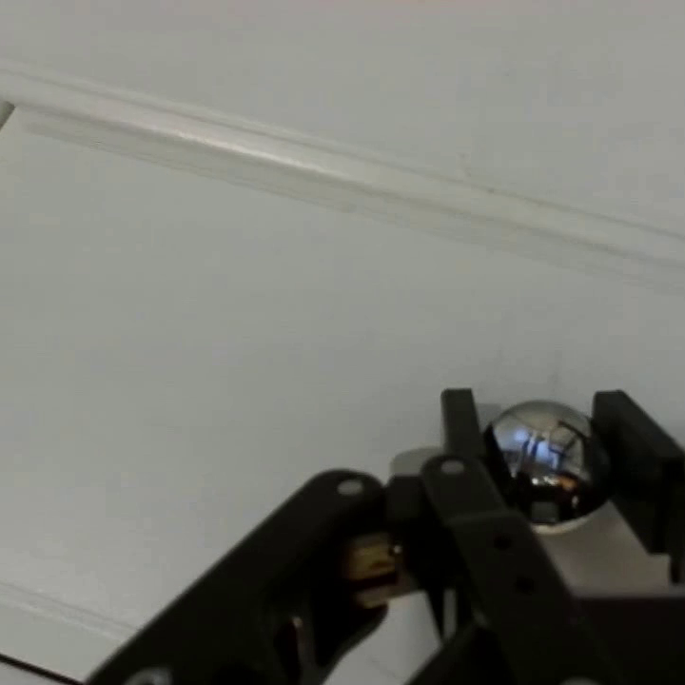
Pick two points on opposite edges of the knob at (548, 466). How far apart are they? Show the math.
True size ≈ 2.9 cm
Edges: (520, 403), (573, 519)
Size in the image = √((573 - 520)² + (519 - 403)²) = 128 px
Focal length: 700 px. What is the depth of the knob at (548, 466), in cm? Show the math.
Depth = focal length × true size / size in the image = 700 × 2.9 / 128 = 15.9 cm
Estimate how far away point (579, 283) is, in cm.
20.7
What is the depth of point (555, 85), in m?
0.231
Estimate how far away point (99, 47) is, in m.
0.238
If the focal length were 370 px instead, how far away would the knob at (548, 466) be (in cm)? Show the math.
Depth = focal length × true size / size in the image = 370 × 2.9 / 128 = 8.4 cm
